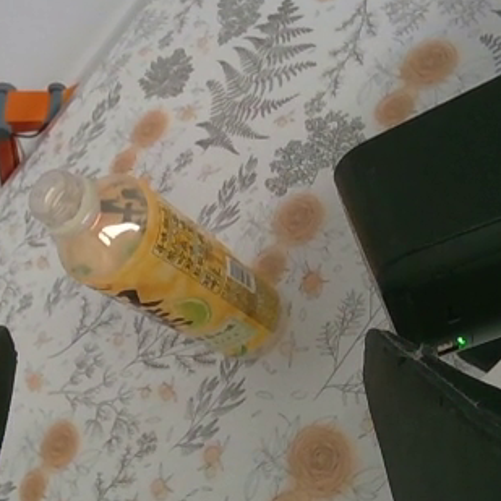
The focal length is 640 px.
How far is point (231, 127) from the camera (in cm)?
54.4
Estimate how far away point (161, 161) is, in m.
0.575
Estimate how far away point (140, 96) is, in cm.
62.4
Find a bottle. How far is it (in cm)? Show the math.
Pixel: (127, 245)
Edges: (132, 305), (179, 212)
Size in the image = sqrt((179 - 132)^2 + (305 - 212)^2) = 104 px
Real size ≈ 5.6 cm
Depth = focal length * real size / size in the image = 640 * 5.6 / 104 = 34.5 cm
